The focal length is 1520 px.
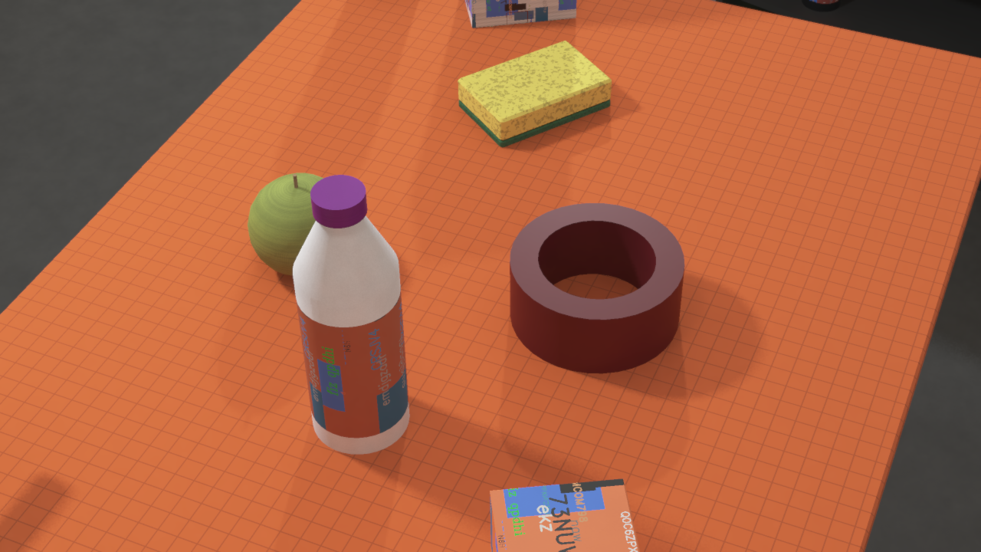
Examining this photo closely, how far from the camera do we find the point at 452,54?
1236 mm

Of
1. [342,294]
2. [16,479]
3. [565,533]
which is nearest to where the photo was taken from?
[565,533]

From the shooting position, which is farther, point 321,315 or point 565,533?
point 321,315

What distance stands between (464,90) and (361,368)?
1.156 ft

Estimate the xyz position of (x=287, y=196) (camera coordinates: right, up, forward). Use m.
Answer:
(-0.134, 0.052, 1.003)

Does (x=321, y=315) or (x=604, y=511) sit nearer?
(x=604, y=511)

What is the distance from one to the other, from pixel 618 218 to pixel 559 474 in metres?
0.191

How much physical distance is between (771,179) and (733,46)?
6.81 inches

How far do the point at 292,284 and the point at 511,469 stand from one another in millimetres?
222

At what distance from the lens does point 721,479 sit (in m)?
0.905

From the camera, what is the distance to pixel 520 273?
97.0 centimetres

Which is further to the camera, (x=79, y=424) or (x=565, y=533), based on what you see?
(x=79, y=424)

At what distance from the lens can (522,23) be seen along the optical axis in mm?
1268

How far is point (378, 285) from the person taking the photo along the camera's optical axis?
0.842 metres

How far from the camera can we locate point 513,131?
44.83 inches

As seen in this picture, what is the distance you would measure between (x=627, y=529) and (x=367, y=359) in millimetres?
236

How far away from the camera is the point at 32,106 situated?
2527 mm

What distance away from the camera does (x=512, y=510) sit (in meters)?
0.694

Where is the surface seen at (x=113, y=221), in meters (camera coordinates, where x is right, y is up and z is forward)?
(-0.270, 0.039, 1.086)

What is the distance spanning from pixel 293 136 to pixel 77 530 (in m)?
0.385

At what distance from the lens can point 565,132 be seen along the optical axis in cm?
115.7

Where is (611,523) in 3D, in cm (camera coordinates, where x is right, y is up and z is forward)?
(5.5, -11.2, 68.8)

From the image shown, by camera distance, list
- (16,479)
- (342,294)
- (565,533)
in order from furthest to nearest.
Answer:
(16,479) > (342,294) > (565,533)
